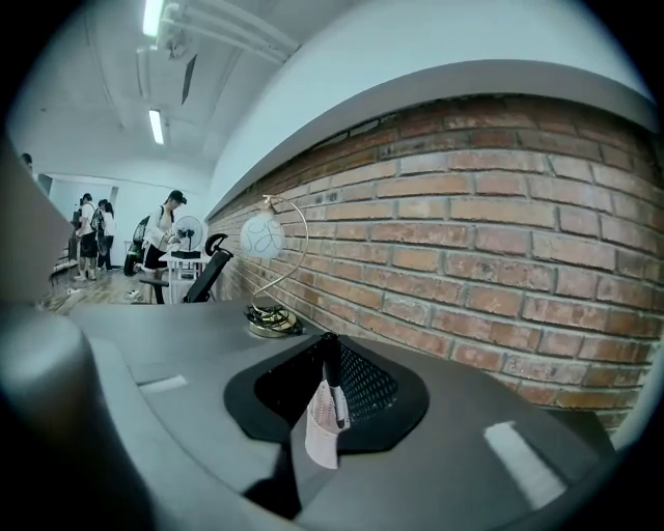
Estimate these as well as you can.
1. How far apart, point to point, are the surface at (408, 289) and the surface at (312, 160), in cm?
61.1 centimetres
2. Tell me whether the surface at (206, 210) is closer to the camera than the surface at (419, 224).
no
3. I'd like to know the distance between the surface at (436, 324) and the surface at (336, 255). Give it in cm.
32.6 centimetres
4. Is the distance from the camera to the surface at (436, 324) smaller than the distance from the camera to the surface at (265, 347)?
yes
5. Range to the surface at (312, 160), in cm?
59.0 centimetres
